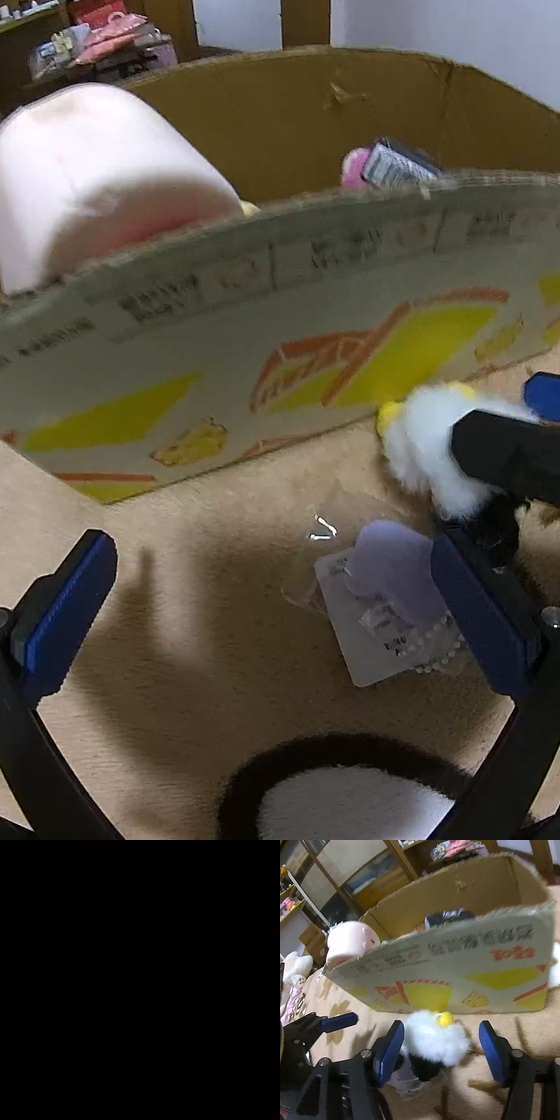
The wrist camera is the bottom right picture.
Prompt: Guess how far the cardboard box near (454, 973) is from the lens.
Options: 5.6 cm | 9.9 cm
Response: 9.9 cm

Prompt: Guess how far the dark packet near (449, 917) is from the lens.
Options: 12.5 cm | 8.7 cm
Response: 12.5 cm

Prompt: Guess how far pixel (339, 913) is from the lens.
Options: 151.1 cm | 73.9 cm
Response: 151.1 cm

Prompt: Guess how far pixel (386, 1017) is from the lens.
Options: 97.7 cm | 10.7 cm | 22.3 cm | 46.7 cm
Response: 22.3 cm

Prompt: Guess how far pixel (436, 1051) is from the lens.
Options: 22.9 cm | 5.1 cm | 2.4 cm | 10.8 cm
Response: 10.8 cm

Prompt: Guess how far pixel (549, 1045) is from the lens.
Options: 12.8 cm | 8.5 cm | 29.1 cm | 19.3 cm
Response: 8.5 cm

